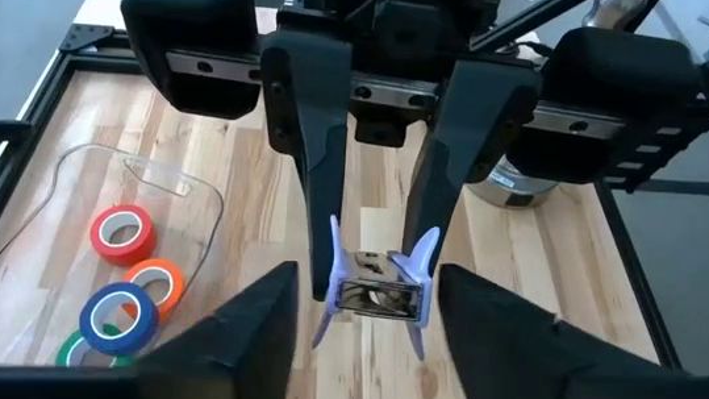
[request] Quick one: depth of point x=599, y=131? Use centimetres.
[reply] roughly 16.5 centimetres
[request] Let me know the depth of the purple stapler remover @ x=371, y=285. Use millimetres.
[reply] roughly 97 millimetres
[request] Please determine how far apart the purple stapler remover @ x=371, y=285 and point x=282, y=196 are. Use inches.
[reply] roughly 16.9 inches
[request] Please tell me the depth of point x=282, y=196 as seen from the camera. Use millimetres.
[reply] roughly 516 millimetres
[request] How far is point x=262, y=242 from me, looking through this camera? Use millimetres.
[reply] roughly 477 millimetres
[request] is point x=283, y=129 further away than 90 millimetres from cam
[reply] yes
